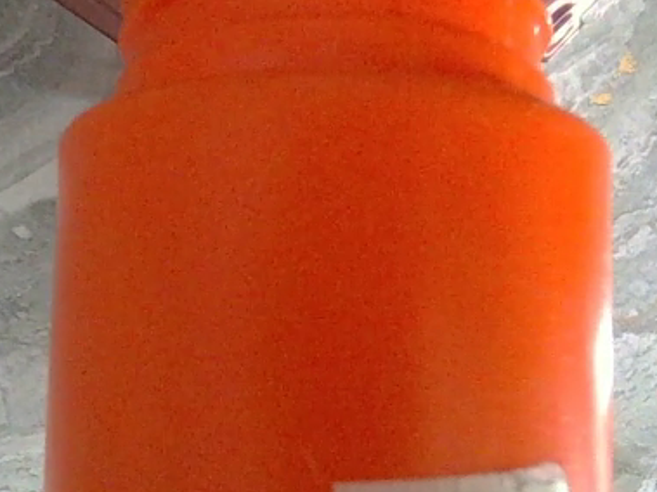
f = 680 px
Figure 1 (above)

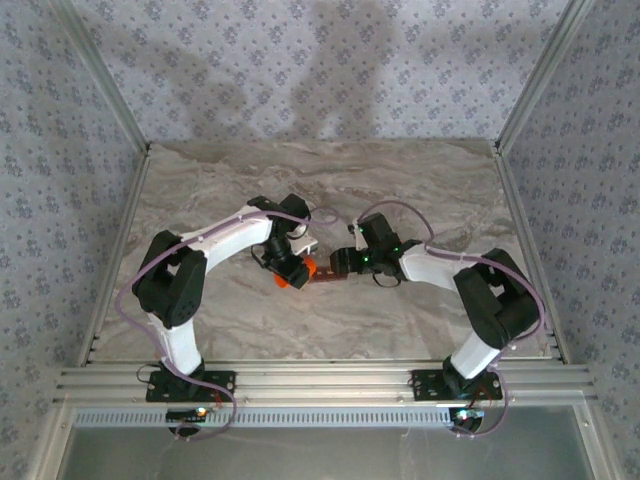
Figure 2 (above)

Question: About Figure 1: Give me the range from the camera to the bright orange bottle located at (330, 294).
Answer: Approximately 5.6 centimetres

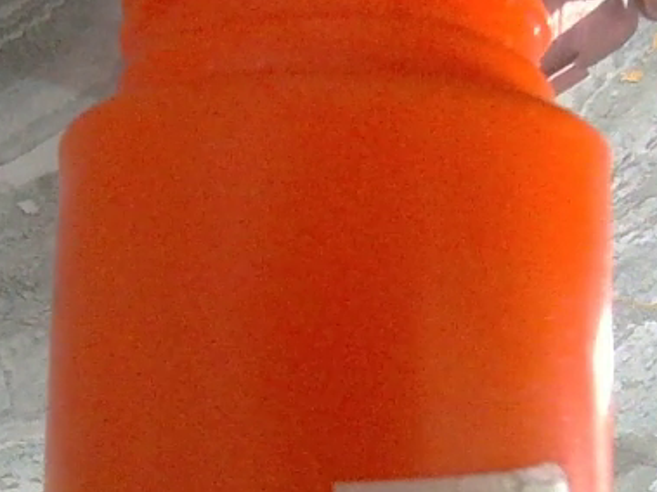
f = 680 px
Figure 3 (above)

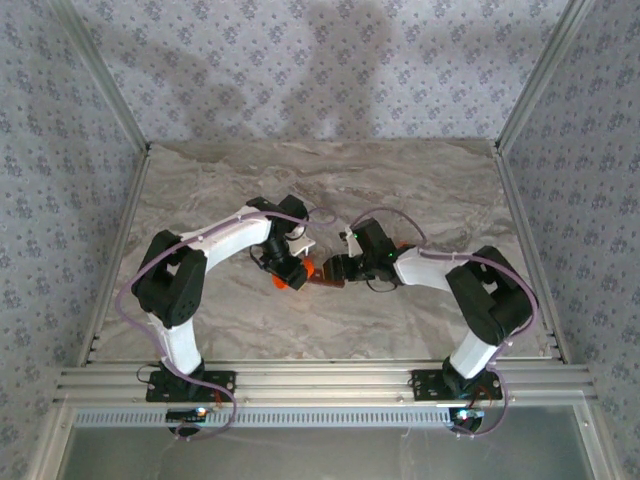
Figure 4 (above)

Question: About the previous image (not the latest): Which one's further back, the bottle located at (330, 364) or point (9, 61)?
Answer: Point (9, 61)

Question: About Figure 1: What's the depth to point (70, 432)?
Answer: Approximately 6.3 centimetres

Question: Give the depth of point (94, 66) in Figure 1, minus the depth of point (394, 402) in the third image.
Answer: 5.3 centimetres

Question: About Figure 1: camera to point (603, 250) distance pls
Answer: Approximately 6.8 centimetres

